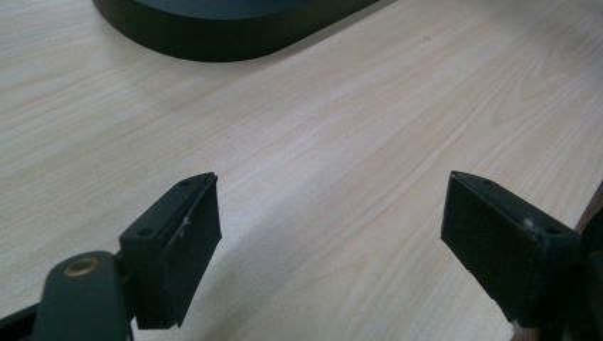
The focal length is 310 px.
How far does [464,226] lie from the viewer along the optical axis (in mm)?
87

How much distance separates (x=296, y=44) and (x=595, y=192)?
0.686 feet

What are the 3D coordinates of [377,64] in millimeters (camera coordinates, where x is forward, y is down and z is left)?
(208, -72, -51)

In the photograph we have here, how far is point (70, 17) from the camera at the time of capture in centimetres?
17.5

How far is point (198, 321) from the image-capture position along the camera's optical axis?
119 millimetres

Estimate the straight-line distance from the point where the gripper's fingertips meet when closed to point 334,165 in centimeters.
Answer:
5.3

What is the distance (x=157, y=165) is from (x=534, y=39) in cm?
31.0

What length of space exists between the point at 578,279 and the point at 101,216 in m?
0.157

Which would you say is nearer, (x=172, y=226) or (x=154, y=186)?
(x=172, y=226)

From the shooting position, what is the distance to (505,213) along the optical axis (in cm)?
7.3

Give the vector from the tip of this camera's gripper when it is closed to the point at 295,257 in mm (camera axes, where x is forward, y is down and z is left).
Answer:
(24, 31, 13)

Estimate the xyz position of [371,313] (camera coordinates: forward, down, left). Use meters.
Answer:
(0.132, 0.061, -0.030)

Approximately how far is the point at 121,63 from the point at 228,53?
0.058m

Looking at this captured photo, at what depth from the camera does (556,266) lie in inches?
2.51

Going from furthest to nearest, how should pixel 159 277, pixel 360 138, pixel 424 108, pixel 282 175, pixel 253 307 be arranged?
1. pixel 424 108
2. pixel 360 138
3. pixel 282 175
4. pixel 253 307
5. pixel 159 277

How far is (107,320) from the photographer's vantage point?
4.8cm

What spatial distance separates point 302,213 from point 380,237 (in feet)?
0.131

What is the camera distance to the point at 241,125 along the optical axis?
16.5cm

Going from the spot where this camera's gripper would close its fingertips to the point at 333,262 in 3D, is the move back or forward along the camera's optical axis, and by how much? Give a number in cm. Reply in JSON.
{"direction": "forward", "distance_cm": 2.7}

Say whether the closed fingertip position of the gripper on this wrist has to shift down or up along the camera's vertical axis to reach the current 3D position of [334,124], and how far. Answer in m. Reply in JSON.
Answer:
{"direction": "up", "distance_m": 0.034}

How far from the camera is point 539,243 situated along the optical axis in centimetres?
6.4

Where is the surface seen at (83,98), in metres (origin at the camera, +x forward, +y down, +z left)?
(0.154, -0.036, 0.110)

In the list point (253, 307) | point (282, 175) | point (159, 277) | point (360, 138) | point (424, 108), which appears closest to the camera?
point (159, 277)

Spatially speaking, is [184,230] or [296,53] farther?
[296,53]

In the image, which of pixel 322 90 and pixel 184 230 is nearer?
pixel 184 230

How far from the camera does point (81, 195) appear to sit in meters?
0.133
